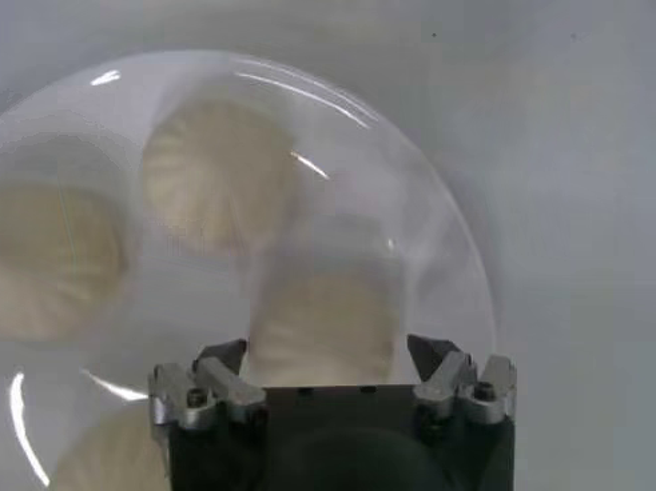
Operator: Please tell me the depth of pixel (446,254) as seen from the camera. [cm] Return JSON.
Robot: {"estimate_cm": 25.3}
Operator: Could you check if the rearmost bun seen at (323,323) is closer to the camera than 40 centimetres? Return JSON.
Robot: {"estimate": true}
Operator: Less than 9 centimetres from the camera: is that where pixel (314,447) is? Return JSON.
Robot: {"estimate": false}
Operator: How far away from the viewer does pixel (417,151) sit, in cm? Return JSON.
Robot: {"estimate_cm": 25.1}
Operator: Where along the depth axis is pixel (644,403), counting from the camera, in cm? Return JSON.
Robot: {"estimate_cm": 27.7}
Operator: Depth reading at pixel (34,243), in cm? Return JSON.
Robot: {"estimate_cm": 23.0}
